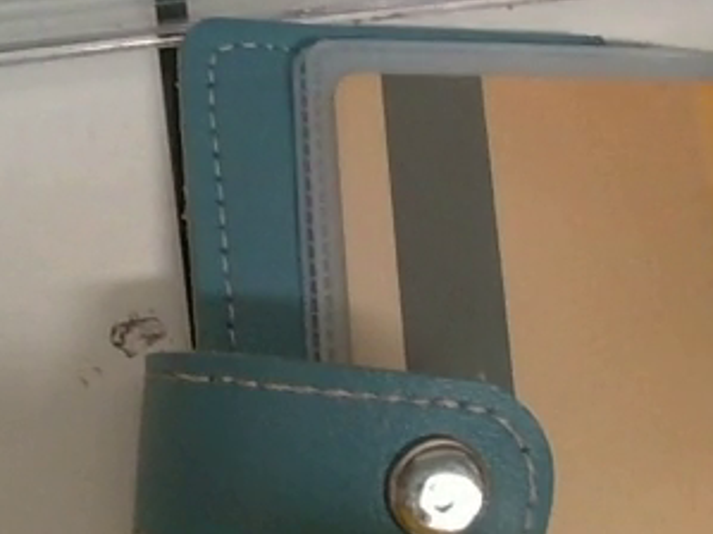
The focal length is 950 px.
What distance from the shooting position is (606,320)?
0.383ft

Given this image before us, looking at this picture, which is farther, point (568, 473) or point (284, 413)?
point (568, 473)

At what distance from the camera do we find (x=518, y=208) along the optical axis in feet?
0.39

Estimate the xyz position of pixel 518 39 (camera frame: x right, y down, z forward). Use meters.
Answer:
(0.022, -0.031, 0.131)

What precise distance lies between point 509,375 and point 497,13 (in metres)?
0.05

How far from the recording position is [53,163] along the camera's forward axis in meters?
0.11

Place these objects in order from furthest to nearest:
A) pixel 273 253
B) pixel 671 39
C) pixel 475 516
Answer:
pixel 671 39
pixel 273 253
pixel 475 516

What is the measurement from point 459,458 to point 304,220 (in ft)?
0.12

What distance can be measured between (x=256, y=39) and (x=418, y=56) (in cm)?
2.1

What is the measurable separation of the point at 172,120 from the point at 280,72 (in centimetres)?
1.5

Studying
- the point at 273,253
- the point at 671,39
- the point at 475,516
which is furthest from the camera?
the point at 671,39

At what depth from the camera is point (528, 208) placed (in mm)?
119

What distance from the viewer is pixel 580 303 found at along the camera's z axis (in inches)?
4.59

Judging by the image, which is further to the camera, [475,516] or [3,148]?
[3,148]

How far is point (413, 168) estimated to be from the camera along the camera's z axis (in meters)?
0.12

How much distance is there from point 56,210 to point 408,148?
4.3 cm

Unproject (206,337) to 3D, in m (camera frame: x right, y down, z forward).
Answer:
(-0.017, 0.008, 0.109)

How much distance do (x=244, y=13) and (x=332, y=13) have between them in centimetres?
1.2

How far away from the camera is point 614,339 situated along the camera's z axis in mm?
117

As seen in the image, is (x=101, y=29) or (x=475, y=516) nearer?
(x=475, y=516)

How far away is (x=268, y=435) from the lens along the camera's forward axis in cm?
8.9

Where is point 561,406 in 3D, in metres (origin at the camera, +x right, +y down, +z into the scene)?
(0.025, 0.017, 0.112)

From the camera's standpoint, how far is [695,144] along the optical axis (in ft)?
0.42
